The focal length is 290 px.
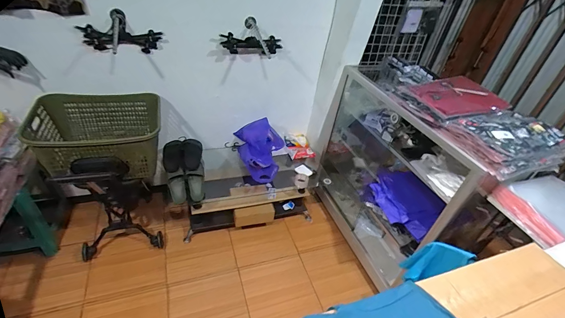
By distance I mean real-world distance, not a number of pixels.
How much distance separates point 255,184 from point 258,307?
2.609 ft

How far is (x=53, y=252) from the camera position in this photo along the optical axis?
163.6cm

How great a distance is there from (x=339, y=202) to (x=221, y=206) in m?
0.864

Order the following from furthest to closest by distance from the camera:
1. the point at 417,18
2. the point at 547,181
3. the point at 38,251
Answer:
the point at 417,18, the point at 38,251, the point at 547,181

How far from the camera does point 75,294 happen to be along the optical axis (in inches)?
59.25

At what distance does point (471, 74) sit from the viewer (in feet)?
7.742

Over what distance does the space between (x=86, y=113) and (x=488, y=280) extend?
1881 mm

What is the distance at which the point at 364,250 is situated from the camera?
1820 mm

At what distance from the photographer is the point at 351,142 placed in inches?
91.40

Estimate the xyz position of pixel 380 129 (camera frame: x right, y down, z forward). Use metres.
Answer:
(0.546, -0.163, 1.623)

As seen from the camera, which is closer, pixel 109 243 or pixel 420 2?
pixel 109 243

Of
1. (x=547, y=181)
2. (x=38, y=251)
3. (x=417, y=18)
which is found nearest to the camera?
(x=547, y=181)

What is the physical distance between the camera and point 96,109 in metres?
1.581

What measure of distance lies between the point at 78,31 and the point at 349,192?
6.004 ft

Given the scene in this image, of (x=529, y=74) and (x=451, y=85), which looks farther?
(x=529, y=74)

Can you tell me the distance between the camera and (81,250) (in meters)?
1.667

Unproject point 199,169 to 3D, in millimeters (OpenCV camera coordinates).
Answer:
(-482, 59, 1697)

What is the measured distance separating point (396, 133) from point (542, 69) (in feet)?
4.173

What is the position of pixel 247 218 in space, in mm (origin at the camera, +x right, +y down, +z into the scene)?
(-218, 379, 1839)

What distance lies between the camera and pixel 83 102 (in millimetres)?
1521

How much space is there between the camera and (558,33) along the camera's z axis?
5.965 feet

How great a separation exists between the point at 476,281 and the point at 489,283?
0.032 meters

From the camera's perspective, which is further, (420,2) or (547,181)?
(420,2)
